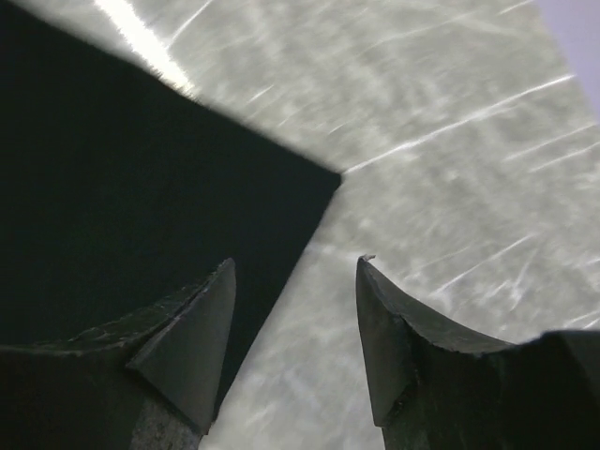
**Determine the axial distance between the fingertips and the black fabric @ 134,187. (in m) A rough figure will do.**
0.09 meters.

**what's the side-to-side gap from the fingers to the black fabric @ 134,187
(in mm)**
Left 109 millimeters.

